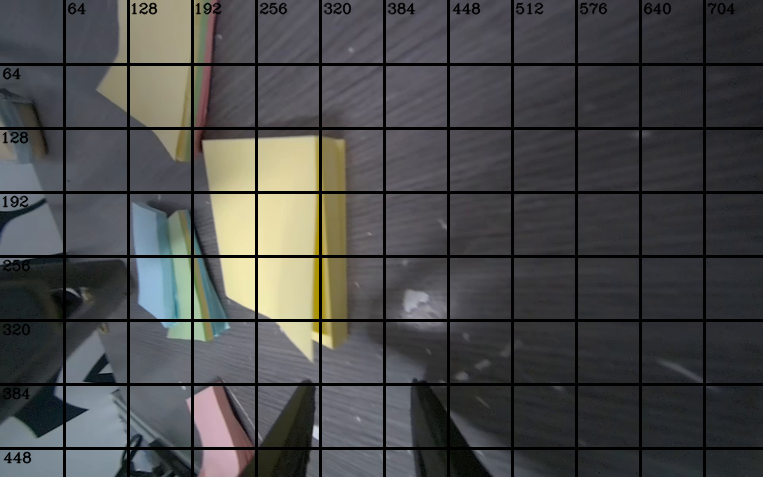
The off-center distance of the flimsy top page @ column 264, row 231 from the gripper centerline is 4.2 centimetres left.
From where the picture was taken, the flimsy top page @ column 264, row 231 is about 10.8 centimetres away.
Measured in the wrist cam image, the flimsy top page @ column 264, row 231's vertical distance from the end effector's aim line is 4.3 centimetres up.
